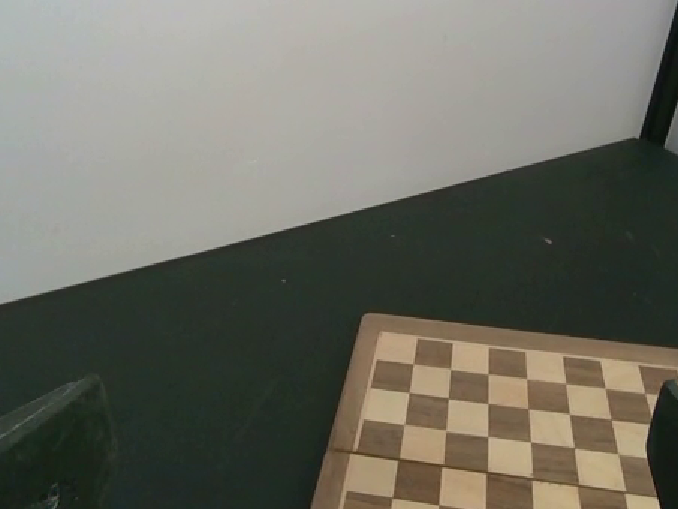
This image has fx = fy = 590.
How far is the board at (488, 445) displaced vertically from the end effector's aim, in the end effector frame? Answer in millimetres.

Down by 253 millimetres.

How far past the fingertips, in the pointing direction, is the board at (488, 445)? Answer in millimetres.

Approximately 232 millimetres.

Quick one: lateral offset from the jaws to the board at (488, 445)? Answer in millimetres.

Right by 73 millimetres.

